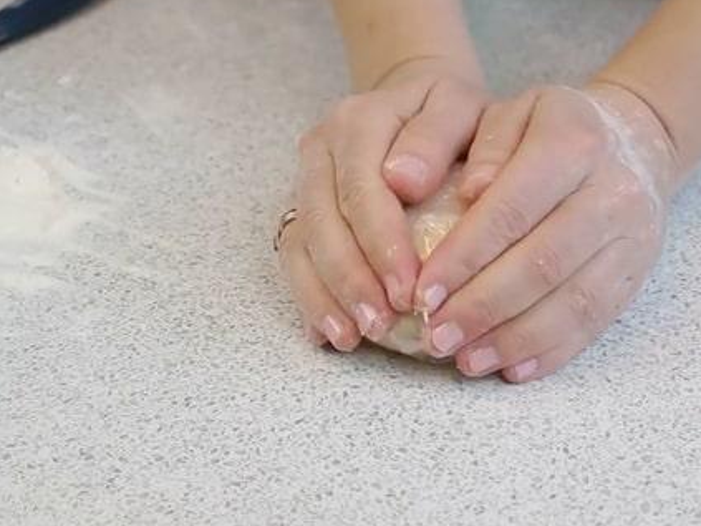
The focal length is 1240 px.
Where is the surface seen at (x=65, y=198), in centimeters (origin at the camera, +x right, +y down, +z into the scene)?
(-14, -3, 63)

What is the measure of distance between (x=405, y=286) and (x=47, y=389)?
0.15 metres

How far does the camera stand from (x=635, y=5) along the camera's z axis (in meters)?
0.78

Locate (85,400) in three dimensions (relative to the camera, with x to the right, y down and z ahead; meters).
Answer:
(-0.11, 0.06, 0.50)

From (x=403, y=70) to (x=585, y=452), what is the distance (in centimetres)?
21

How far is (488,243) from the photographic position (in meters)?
0.47

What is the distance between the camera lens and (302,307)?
52cm

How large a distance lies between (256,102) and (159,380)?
0.24 meters

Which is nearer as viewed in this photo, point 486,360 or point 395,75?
point 486,360

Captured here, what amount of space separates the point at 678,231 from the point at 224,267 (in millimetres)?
214

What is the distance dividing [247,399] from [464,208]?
0.12 m

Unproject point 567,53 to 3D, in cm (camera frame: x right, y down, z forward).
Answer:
(13, -12, 73)

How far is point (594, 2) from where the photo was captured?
0.78 meters

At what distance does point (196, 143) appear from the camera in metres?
0.67

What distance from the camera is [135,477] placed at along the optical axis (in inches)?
18.3

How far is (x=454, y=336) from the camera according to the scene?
474 mm

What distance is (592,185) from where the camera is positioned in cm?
49

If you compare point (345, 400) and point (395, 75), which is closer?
point (345, 400)

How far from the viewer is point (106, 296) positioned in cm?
56

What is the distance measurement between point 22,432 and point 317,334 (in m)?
0.12
